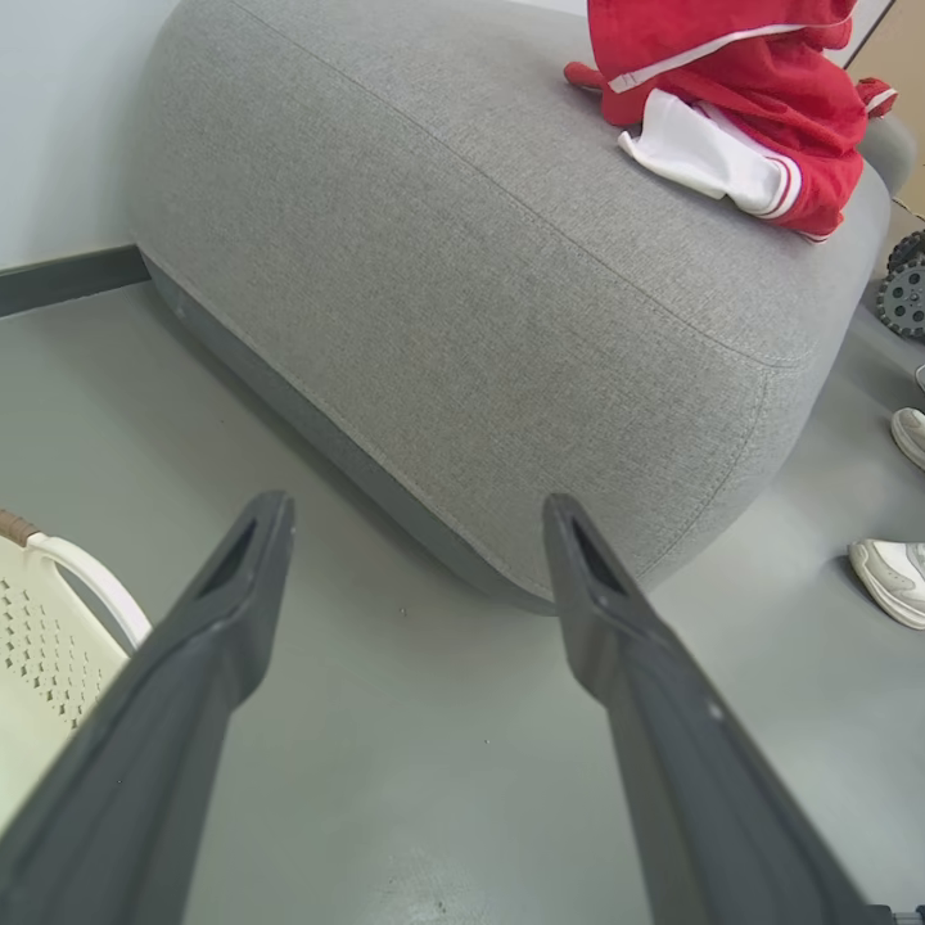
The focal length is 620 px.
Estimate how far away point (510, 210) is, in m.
0.363
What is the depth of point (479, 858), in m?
0.437
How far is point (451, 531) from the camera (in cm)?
46.5
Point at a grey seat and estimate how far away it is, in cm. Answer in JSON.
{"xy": [519, 323], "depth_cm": 36.9}
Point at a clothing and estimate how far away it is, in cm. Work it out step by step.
Pixel: (753, 123)
Edges: (605, 119), (865, 119)
Apparent size = 865 - 605 = 260 px
Actual size ~ 16.7 cm
Depth = focal length * actual size / apparent size = 620 * 16.7 / 260 = 39.8 cm
